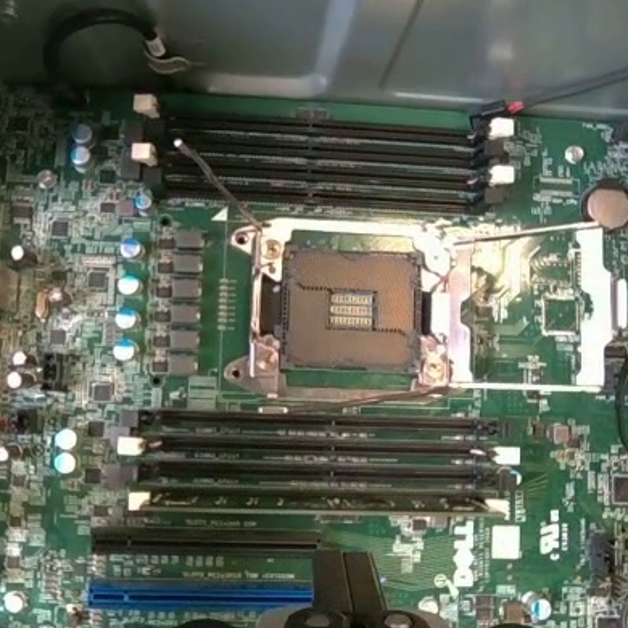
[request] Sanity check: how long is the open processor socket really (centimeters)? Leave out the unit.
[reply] 13.8
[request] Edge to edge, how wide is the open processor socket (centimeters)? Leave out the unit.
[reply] 7.0
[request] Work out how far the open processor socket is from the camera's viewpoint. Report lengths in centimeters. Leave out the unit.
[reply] 26.6
